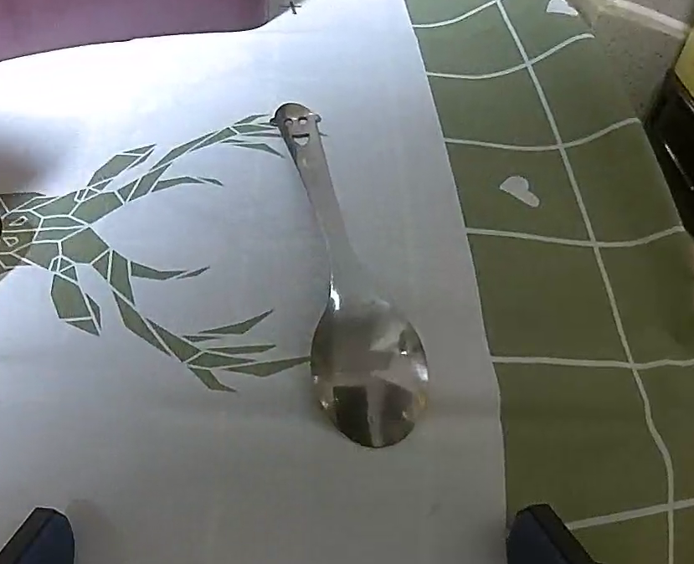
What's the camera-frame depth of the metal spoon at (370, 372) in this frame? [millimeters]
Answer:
130
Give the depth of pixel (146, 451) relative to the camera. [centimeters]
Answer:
11.2
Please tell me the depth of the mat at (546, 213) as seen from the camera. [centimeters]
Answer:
17.3
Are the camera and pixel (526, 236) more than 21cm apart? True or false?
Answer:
false
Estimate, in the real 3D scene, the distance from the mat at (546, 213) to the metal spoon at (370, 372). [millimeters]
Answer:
91
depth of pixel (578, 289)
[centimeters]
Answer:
15.4
